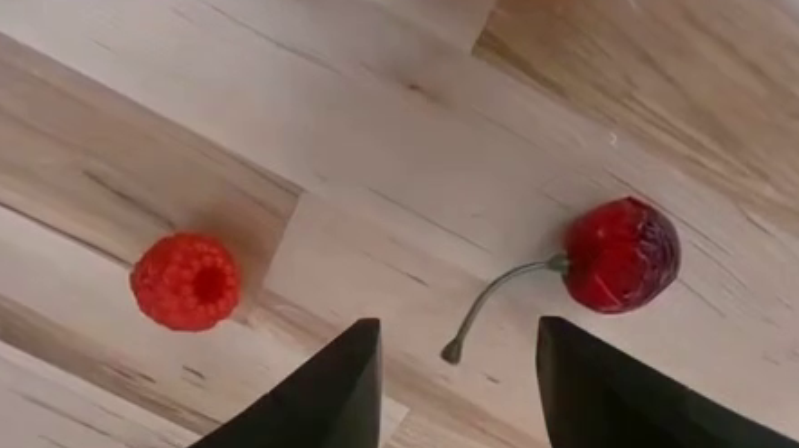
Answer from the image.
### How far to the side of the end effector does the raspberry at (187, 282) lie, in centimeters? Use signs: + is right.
-6.0

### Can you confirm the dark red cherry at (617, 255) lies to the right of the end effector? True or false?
true

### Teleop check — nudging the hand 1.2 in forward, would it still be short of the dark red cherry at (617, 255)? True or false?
false

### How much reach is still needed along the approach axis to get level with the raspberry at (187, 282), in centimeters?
2.2

